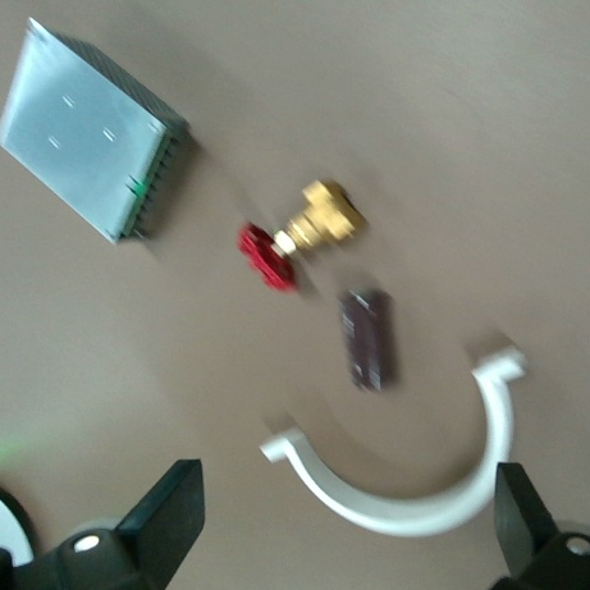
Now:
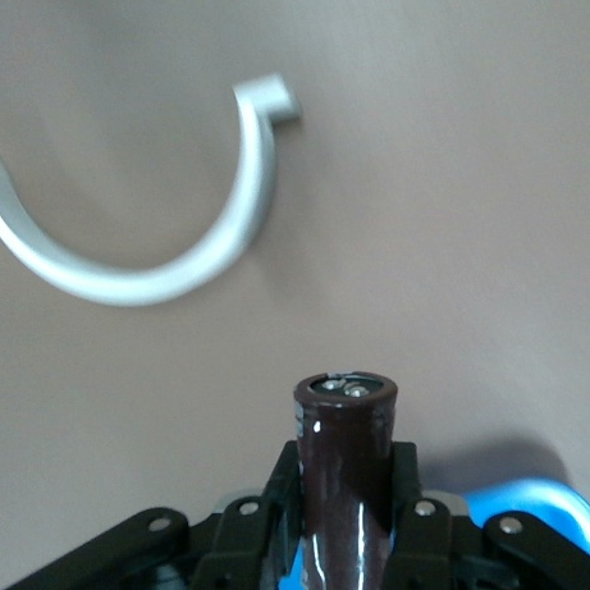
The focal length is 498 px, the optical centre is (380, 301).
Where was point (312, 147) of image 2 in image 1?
[543, 388]
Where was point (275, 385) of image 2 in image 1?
hidden
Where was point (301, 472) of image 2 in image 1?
on the gripper
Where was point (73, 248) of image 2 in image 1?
[361, 486]
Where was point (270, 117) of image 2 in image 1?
[503, 375]
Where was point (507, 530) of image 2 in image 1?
on the gripper
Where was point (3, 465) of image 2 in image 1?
out of view
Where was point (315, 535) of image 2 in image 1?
moved
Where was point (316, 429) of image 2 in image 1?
moved
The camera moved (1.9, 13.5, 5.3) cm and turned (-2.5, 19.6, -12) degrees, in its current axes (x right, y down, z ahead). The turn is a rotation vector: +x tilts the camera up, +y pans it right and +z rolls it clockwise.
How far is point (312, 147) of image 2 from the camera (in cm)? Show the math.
Match in image 1: (543, 388)
Lens distortion: small
With the camera's turn undone = (543, 388) rotated by (2.5, -19.6, 12) degrees = (350, 375)
Shift in y = 375 - 147 = 228 px
Pixels from centre = 375 - 301 = 74 px
Depth = (focal length * move down - pixels from centre * move ahead) / shift = (498 * 13.5 - 74 * 5.3) / 228 = (6723 - 392.2) / 228 = 6330.8 / 228 = 27.8 cm
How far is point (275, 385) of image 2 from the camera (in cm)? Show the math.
Match in image 1: hidden, so can't triangulate
Depth ~ 30.5 cm
